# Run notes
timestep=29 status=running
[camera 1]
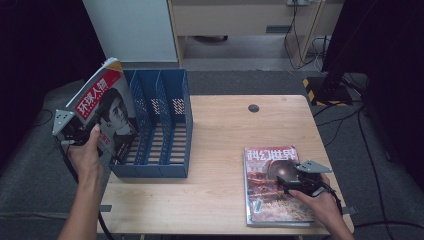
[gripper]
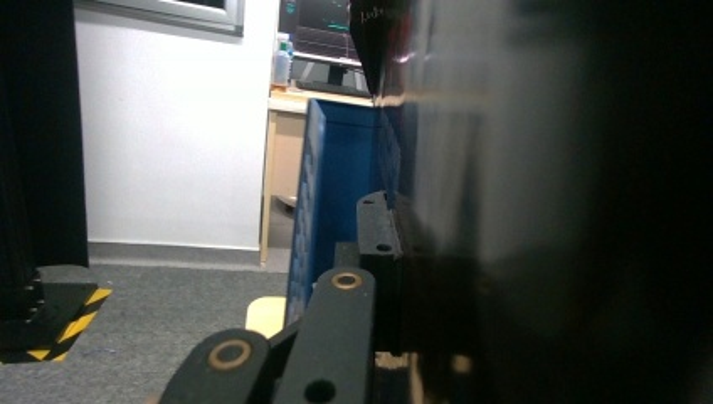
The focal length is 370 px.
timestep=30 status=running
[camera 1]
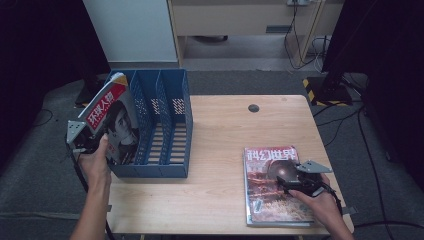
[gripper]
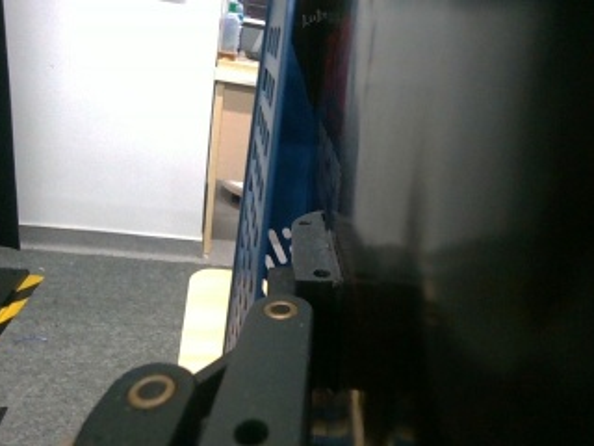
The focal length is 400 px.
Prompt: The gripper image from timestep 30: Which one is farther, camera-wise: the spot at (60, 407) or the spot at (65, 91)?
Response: spot at (65, 91)

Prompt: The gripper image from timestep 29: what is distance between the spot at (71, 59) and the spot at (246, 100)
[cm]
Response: 51

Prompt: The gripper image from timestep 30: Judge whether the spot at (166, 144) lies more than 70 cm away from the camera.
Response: yep

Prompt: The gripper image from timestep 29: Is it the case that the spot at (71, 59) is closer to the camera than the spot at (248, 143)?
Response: yep

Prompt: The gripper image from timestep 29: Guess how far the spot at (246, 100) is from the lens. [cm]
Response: 133

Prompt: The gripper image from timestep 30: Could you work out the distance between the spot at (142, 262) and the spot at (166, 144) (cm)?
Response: 45

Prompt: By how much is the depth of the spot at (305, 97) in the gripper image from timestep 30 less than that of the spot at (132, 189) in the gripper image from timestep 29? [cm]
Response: 122

